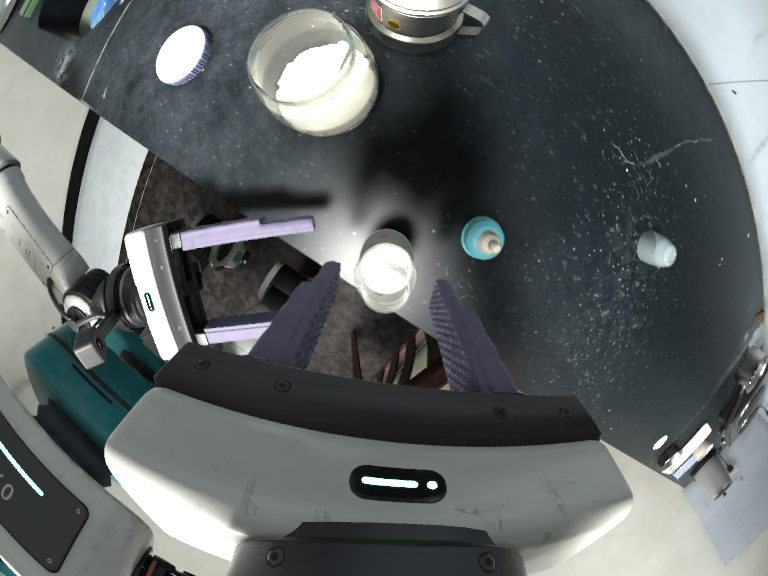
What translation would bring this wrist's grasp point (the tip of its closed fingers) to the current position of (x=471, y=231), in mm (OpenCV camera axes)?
(82, -53, 61)

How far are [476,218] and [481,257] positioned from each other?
3.9 centimetres

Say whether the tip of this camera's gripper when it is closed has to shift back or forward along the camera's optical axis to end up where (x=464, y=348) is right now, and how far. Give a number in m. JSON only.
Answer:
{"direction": "back", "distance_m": 0.084}

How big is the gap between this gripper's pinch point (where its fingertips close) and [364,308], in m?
1.02

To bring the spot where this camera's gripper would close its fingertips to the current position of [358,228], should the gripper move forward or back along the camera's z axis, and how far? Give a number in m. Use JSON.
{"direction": "forward", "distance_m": 0.078}

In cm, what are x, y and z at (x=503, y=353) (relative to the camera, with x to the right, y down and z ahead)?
(14.8, 8.1, 33.8)

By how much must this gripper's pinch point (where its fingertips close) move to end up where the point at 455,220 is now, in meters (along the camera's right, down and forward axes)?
(0.069, -0.066, 0.073)

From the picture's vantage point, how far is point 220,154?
257mm

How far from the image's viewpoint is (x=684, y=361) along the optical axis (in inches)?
14.02

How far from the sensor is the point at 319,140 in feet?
0.83

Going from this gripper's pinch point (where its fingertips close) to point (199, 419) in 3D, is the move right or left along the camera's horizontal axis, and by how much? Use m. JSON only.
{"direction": "left", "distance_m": 0.042}

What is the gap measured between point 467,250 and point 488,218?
0.128ft

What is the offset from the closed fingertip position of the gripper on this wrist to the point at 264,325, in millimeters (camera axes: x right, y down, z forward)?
(-110, 35, 42)

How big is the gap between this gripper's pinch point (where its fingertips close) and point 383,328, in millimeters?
1065

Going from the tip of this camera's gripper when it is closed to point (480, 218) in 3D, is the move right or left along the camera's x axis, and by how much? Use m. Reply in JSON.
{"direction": "right", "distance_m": 0.094}

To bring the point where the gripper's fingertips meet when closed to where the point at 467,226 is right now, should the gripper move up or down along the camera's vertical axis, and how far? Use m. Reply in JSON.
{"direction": "up", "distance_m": 0.060}

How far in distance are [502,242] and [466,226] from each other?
1.54 inches

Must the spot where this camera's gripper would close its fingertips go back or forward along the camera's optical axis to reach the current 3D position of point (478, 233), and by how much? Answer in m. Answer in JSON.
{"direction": "forward", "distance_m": 0.058}

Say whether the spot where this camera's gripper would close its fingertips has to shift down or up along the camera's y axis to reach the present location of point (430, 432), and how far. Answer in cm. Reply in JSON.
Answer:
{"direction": "down", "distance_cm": 3.5}

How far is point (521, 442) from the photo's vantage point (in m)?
0.06
